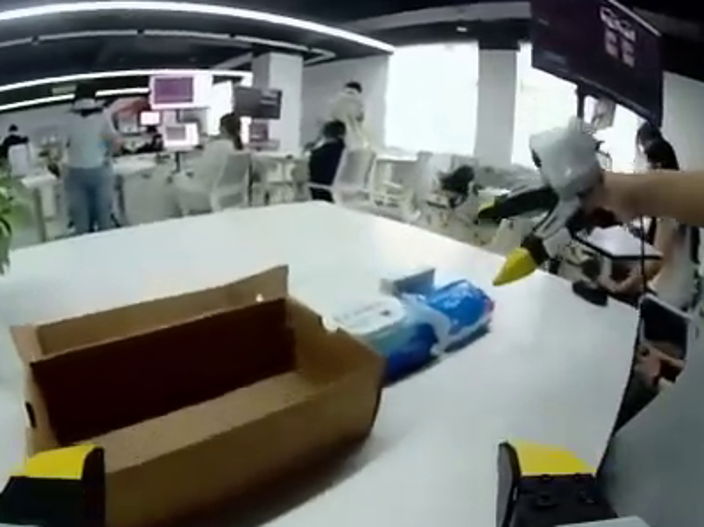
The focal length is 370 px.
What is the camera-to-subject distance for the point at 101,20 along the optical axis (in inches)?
131.51

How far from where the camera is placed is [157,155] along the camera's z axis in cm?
326.8

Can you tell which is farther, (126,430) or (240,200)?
(240,200)

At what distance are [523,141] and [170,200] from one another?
450.8 cm

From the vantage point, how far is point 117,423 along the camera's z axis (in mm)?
290

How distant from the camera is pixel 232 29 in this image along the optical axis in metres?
4.804

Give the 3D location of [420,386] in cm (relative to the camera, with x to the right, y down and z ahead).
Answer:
(8.4, 14.3, 41.9)

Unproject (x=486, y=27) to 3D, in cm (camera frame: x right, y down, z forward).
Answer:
(209.0, -345.6, 445.1)

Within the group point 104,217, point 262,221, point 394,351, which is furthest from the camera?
point 104,217

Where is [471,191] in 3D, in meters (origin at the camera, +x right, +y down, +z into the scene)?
(1.582, -0.948, 4.666)

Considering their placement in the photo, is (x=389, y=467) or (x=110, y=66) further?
(x=110, y=66)

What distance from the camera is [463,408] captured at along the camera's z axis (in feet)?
1.268

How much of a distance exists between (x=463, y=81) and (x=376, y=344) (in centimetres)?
568.3

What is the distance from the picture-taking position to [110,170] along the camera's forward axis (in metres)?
2.358

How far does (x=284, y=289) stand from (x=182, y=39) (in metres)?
6.284

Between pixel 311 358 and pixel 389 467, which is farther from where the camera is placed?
pixel 311 358

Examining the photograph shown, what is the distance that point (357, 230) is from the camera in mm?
1074

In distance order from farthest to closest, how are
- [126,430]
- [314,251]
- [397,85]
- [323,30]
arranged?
1. [397,85]
2. [323,30]
3. [314,251]
4. [126,430]

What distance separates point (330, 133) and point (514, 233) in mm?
1892

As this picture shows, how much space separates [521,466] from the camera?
9.0 cm

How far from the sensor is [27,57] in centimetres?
332.9

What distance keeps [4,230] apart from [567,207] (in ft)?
2.490

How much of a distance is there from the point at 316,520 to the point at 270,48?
22.997 ft
